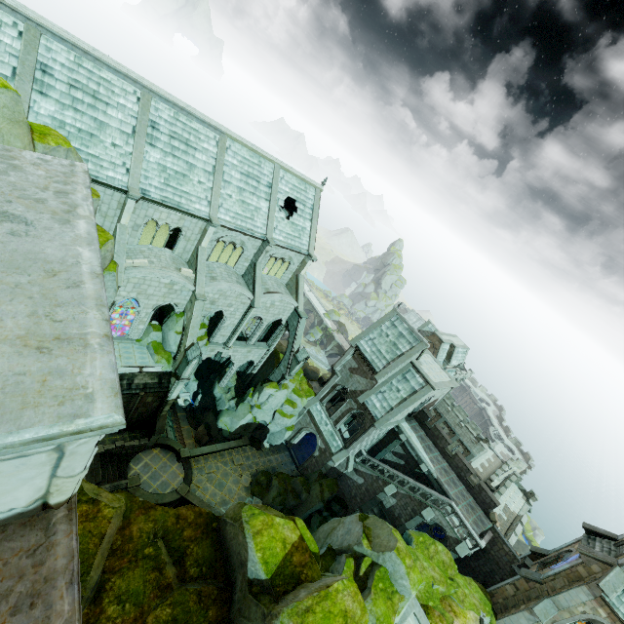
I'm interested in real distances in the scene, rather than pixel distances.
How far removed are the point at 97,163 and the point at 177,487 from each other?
2653 centimetres

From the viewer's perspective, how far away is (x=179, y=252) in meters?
26.6

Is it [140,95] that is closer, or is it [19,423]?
[19,423]

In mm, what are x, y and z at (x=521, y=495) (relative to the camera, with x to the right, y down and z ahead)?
(30541, 26839, 45562)

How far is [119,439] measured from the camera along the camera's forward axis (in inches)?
1079

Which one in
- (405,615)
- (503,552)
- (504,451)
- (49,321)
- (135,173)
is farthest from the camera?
(504,451)

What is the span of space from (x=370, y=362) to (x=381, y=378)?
2138 millimetres

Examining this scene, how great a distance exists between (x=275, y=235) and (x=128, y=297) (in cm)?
1409

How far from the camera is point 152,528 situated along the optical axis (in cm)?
1215

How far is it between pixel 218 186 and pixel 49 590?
2799cm

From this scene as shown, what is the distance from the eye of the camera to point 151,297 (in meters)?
24.5

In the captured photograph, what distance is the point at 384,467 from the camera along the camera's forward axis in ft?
103

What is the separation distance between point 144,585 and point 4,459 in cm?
1395

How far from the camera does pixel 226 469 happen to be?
107ft

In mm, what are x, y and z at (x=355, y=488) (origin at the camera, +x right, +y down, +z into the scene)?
(4659, 19001, 33500)

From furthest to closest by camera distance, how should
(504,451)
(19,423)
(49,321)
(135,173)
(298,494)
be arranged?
(504,451) > (298,494) > (135,173) > (49,321) > (19,423)

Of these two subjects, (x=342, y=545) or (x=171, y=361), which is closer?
(x=342, y=545)

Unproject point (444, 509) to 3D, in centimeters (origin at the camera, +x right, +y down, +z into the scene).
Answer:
(1153, 1723, 2723)

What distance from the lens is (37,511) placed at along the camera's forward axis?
4.97ft

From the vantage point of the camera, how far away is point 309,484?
33062 millimetres

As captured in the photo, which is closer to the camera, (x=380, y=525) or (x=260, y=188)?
(x=380, y=525)

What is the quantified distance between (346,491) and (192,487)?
636 inches

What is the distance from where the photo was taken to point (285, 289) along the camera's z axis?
34344 millimetres
